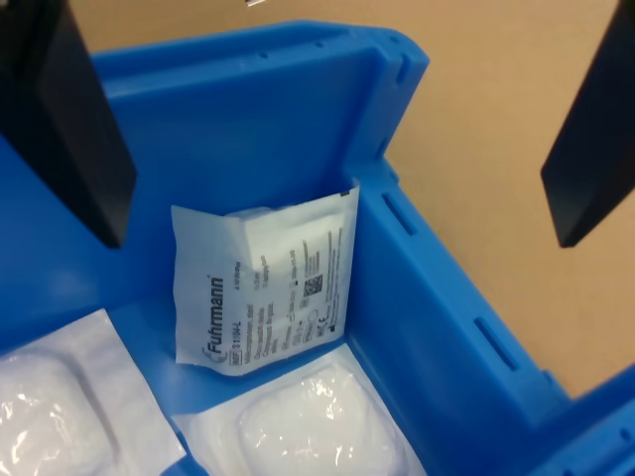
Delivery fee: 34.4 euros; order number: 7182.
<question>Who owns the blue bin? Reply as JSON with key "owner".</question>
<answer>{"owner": "can't tell from the photo"}</answer>
<question>Using depth, how far is the spot at pixel (333, 412) from the bin wall at (437, 317)? In cm, please.</question>
<answer>4.9</answer>
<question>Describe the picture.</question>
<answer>A blue plastic bin holding several white packets sits on a tan surface, with dark gripper fingers at the photo's edges.</answer>
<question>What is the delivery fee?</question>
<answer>The delivery fee is 34.4 euros.</answer>
<question>Which one's nearer, the bin wall at (437, 317) or the spot at pixel (603, 283)?</question>
<answer>bin wall at (437, 317)</answer>
<question>Let me know the depth of the spot at pixel (242, 378). In cm, please.</question>
<answer>23.9</answer>
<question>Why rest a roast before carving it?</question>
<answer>Resting helps the meat keep its juices when it is cut.</answer>
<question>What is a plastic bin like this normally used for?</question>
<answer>Storing and carrying items.</answer>
<question>Guess how far the spot at pixel (387, 287) is from the lens. In cm, please.</question>
<answer>22.9</answer>
